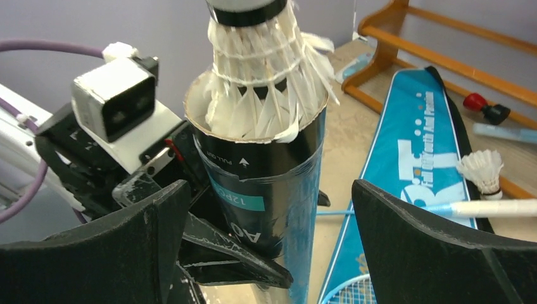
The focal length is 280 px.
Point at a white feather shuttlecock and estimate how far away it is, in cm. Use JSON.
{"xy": [269, 88], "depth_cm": 10.9}
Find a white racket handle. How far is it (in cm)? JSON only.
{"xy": [504, 208], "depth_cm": 41.9}
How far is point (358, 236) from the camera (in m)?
0.45
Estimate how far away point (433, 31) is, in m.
0.59
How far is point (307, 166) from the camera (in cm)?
13.3
